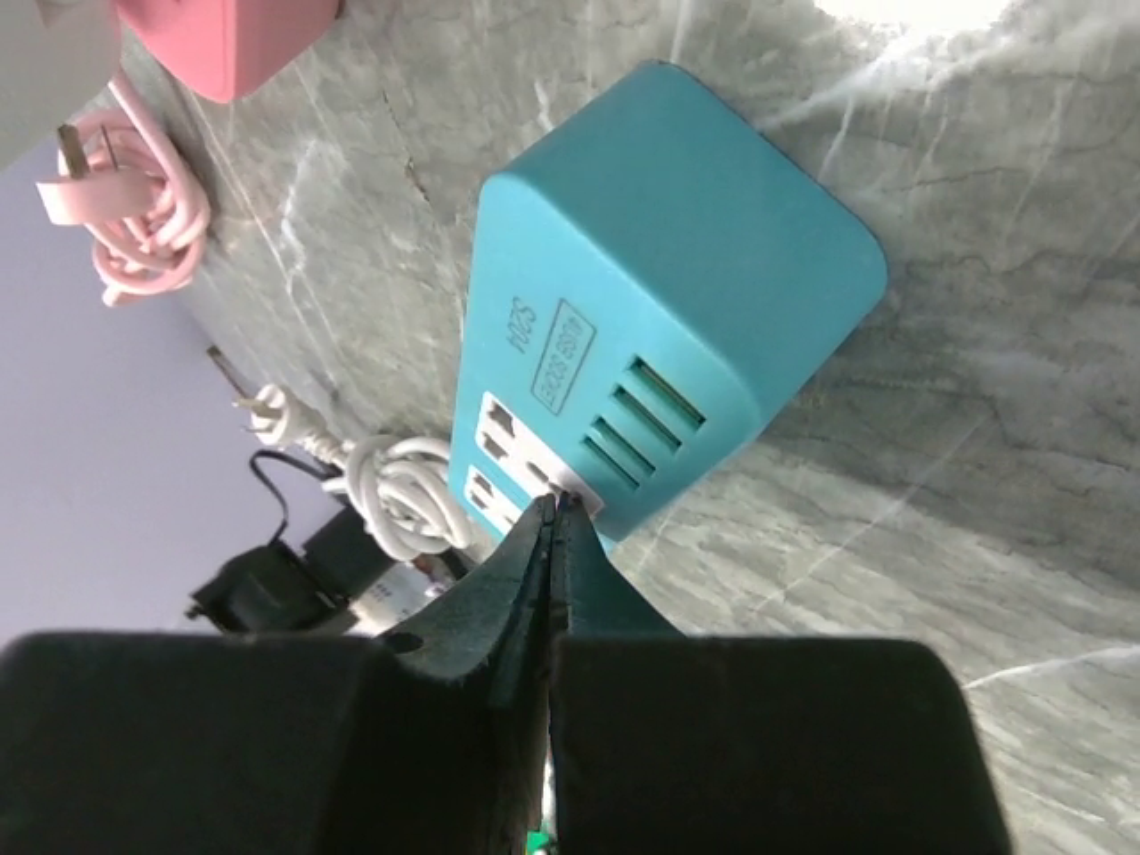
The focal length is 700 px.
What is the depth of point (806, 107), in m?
0.087
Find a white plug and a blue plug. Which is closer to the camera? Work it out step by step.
White plug: at (61, 45), depth ≈ 11.4 cm
Blue plug: at (667, 276), depth ≈ 8.3 cm
Comparison: 8.3 < 11.4
Closer to the camera: blue plug
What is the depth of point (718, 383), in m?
0.083
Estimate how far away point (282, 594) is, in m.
0.498
